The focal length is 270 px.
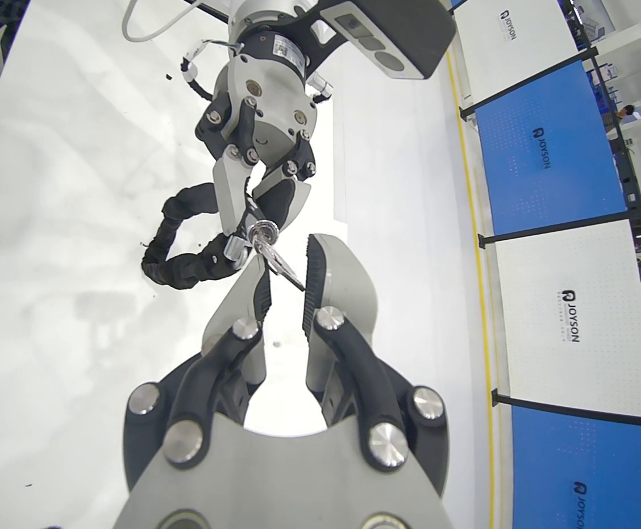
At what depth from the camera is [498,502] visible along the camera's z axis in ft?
7.996

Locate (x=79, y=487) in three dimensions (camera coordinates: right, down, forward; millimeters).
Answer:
(-309, 292, 303)

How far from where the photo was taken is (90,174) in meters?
0.341

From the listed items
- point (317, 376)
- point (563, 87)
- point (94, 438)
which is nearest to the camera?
point (317, 376)

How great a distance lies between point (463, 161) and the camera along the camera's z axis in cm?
289.4

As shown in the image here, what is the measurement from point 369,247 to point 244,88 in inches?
59.75

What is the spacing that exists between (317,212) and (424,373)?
1697 millimetres

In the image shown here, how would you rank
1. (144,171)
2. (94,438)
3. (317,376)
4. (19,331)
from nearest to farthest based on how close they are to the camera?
(317,376)
(19,331)
(94,438)
(144,171)

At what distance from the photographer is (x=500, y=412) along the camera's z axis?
259.6cm

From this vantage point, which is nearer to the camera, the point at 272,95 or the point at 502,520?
the point at 272,95

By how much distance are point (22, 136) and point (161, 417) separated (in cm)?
46.6

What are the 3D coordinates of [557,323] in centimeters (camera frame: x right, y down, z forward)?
(220.7, 55.0, 257.7)

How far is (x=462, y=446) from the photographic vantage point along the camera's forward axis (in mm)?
2129

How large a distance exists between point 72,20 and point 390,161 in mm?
1855

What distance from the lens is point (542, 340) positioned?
263.8 cm

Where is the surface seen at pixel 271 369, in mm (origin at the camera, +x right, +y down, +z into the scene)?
(-88, 180, 467)

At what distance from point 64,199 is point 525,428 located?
337.5cm

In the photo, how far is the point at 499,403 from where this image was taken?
102.74 inches

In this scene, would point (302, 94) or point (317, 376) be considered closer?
point (317, 376)

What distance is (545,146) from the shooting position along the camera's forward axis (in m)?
2.460

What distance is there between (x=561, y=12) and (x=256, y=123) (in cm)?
380.0

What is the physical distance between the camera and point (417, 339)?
188.6 cm

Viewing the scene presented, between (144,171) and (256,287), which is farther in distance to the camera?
(144,171)
